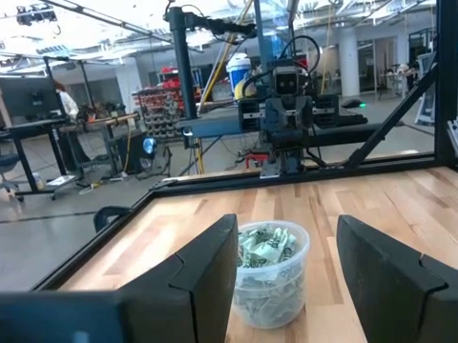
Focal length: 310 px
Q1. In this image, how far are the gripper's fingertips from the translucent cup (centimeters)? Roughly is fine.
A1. roughly 17 centimetres

